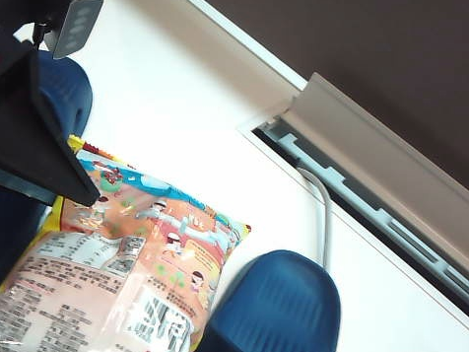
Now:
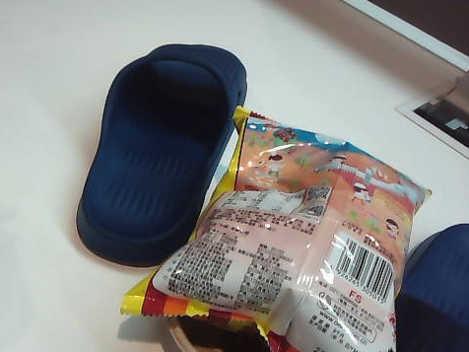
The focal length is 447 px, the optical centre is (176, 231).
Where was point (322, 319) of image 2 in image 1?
out of view
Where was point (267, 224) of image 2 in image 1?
[74, 280]
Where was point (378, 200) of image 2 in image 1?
[189, 251]
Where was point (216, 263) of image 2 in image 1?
[14, 326]
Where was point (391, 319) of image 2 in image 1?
out of view
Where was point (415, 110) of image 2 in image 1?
[253, 130]
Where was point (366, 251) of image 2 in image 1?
[166, 309]
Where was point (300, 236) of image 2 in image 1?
[103, 295]
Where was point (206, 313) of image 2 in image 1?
out of view
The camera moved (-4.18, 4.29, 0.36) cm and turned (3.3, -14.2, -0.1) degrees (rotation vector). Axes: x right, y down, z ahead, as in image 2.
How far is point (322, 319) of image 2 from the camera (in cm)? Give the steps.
Same point in image 1: out of view, so can't triangulate
Estimated depth ≈ 20.2 cm
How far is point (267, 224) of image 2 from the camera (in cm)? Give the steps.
Same point in image 1: (74, 280)
Lens distortion: small
Without the rotation = (74, 280) rotated by (-3.3, 14.2, 0.1) degrees = (186, 305)
Disparity in x = 186 − 267 = -81 px
Pixels from centre = 186 − 176 = 10 px
Depth = (focal length × move right − pixels from centre × move ahead) / disparity = (447 × (-4.18) − 10 × 0.36) / (-81) = (-1868.46 − 3.6) / (-81) = -1872.06 / (-81) = 23.1 cm
